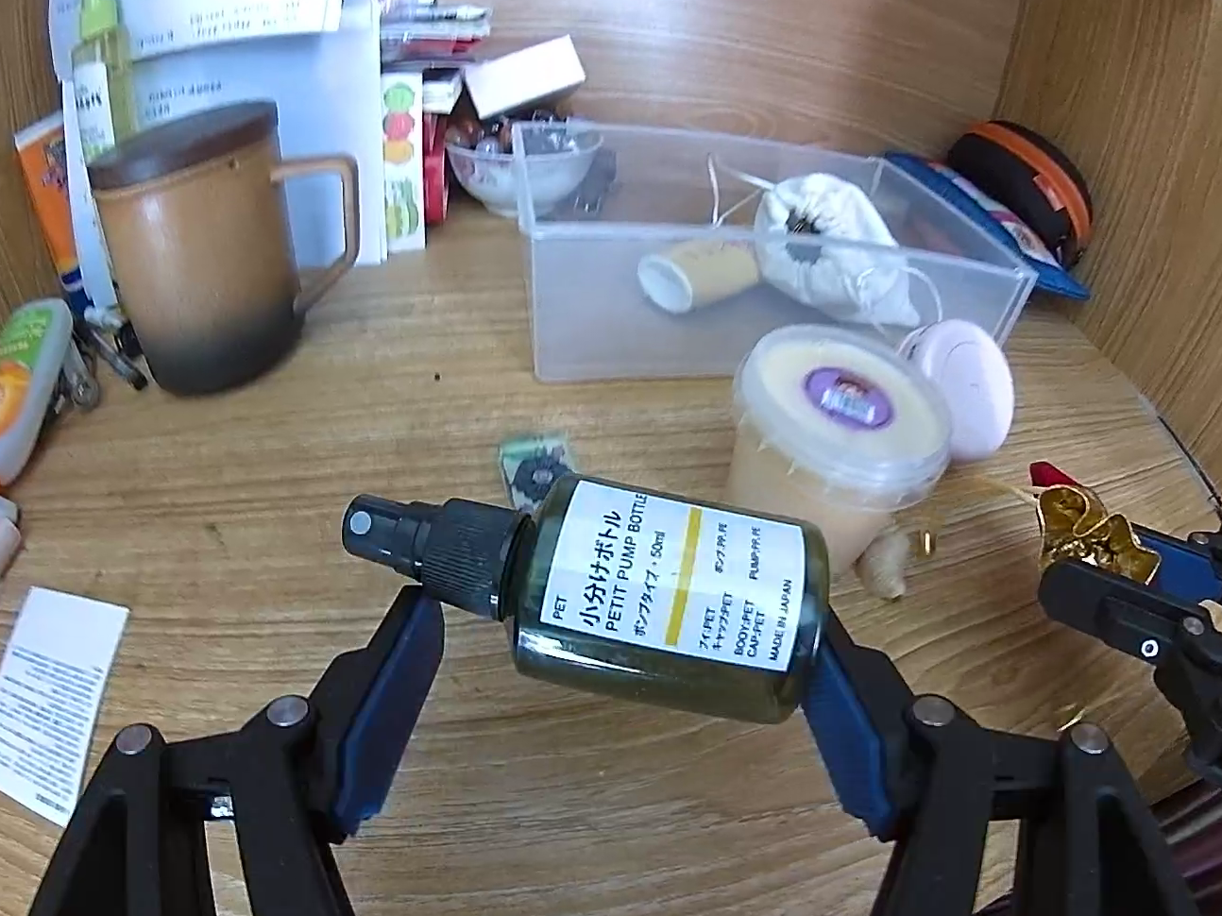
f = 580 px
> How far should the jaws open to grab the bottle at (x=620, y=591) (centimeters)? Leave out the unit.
3.7
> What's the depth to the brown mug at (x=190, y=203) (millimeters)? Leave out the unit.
157
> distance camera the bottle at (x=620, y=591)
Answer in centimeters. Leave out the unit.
9.0
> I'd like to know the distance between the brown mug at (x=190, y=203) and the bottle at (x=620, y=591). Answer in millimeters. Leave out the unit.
204
